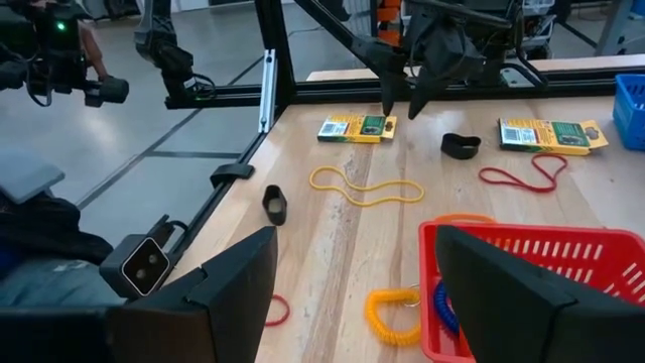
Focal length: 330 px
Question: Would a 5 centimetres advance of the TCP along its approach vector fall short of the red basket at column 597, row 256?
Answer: yes

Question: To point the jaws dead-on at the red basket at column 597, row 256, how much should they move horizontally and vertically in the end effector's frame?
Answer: 200 millimetres right, 85 millimetres down

